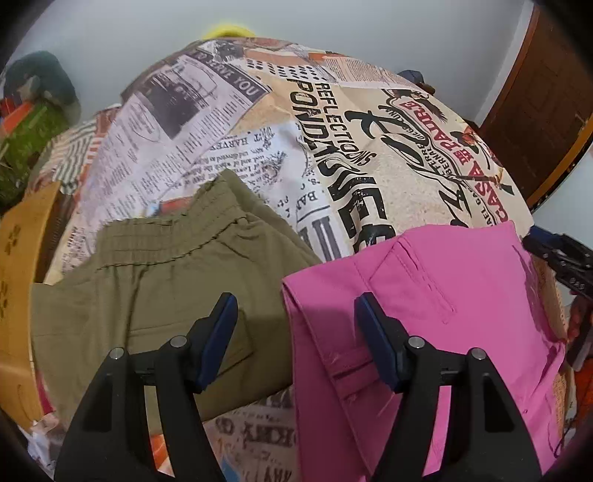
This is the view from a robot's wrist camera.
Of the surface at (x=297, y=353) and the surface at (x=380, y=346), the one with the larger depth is the surface at (x=297, y=353).
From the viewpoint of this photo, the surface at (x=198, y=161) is 245 mm away.
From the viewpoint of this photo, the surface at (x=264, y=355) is 145 mm away.
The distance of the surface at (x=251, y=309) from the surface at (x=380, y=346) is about 112 mm.
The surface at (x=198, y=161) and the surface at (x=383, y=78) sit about 362 mm from each other.
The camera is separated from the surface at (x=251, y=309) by 166 mm.
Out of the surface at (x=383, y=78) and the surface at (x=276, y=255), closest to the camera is the surface at (x=276, y=255).
